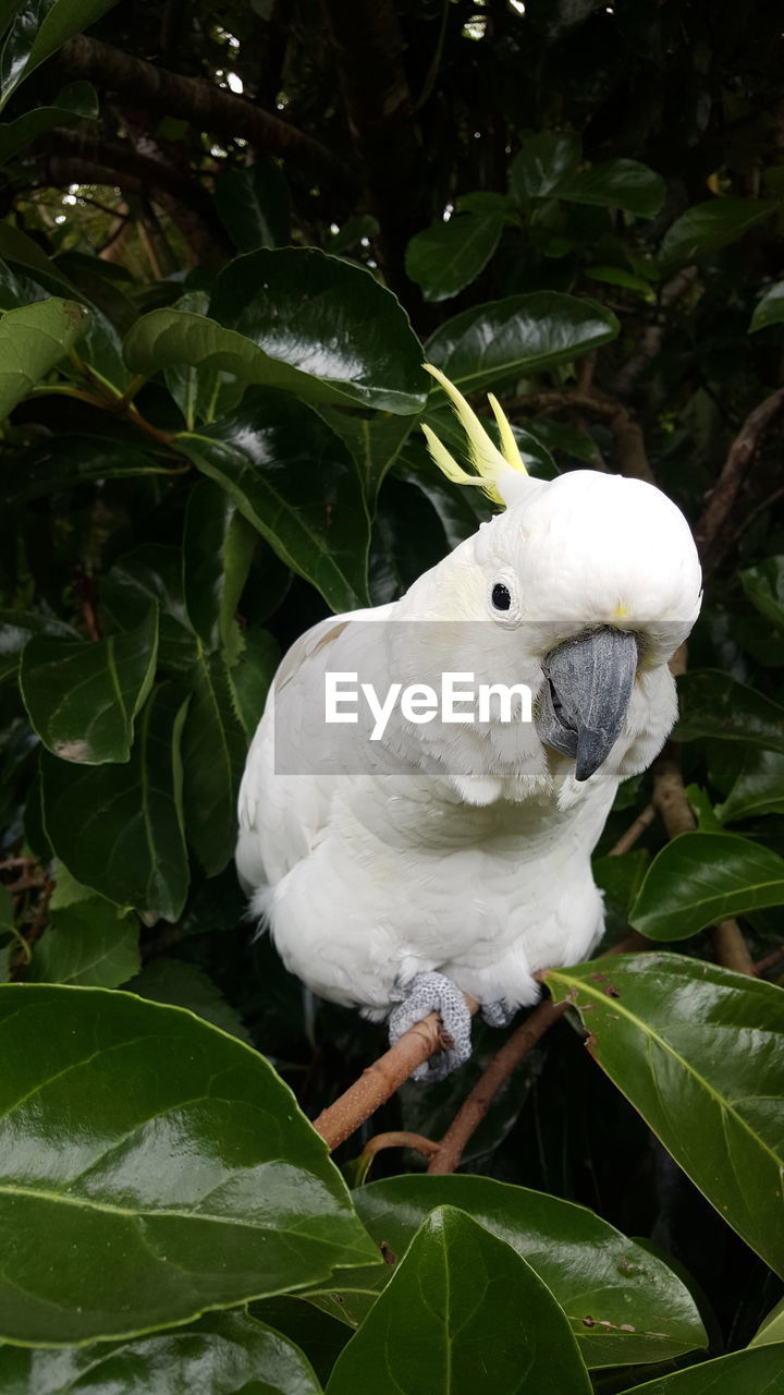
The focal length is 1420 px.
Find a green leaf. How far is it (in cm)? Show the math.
Pixel: (554, 1254)
Opposite edges: (356, 1204), (699, 1319)
Apparent size = √((699 − 356)² + (1319 − 1204)²) = 362 px
Physical size ≈ 12.3 cm
Distance from the camera = focal length × physical size ÷ apparent size = 1420 × 12.3 ÷ 362 = 48.2 cm
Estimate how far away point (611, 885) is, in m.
0.73
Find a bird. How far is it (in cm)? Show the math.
Pixel: (481, 788)
Opposite edges: (342, 1001), (604, 476)
Apparent size = √((604 − 342)² + (1001 − 476)²) = 587 px
Physical size ≈ 25.7 cm
Distance from the camera = focal length × physical size ÷ apparent size = 1420 × 25.7 ÷ 587 = 62.2 cm
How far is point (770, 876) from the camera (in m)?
0.63
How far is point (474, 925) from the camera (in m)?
0.67
